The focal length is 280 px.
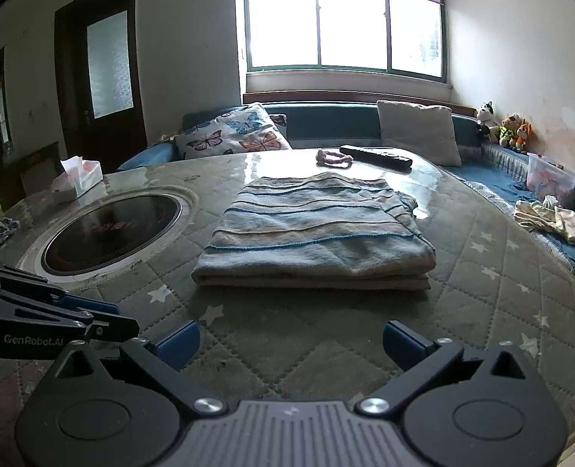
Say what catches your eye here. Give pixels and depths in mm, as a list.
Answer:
- remote [375,156]: 565 mm
- pink cloth [335,158]: 573 mm
- tissue box [78,177]: 514 mm

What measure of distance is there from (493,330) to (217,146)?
1.621 m

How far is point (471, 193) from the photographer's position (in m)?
0.423

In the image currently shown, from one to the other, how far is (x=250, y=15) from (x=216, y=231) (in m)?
2.836

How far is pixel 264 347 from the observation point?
18.2cm

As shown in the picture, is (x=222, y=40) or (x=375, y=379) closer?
(x=375, y=379)

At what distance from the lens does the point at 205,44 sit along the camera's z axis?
66.41 inches

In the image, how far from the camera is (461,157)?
1846 millimetres

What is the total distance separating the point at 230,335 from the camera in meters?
0.193

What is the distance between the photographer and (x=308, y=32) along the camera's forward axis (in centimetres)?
224.4

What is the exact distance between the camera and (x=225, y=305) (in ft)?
0.724

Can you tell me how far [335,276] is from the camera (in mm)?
219

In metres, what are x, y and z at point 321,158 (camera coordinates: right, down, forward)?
(0.068, -0.153, 0.563)

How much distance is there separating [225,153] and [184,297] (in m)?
1.440

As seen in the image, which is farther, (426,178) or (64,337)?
(426,178)

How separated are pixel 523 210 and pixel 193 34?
92.58 inches

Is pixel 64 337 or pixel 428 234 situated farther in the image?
pixel 428 234

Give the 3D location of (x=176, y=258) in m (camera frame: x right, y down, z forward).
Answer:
(-0.116, 0.025, 0.282)
